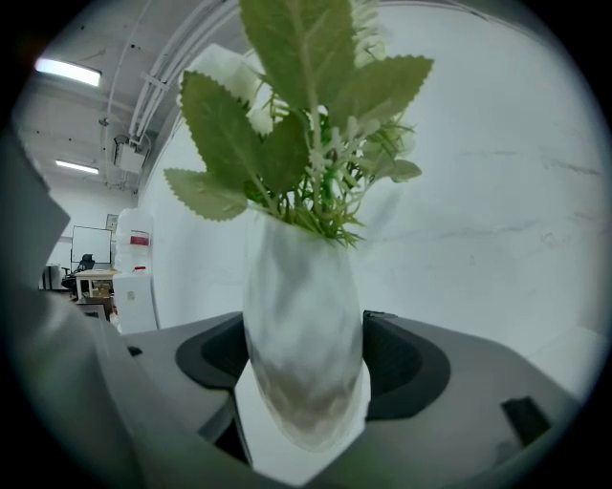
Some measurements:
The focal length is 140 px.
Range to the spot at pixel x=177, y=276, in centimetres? 43.4 cm
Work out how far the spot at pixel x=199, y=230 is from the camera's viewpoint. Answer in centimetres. 38.9 cm
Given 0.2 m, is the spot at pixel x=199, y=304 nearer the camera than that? no
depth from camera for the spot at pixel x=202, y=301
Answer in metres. 0.352 m
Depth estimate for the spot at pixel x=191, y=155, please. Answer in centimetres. 54.1 cm
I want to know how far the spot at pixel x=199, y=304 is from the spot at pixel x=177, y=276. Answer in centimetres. 19.4 cm
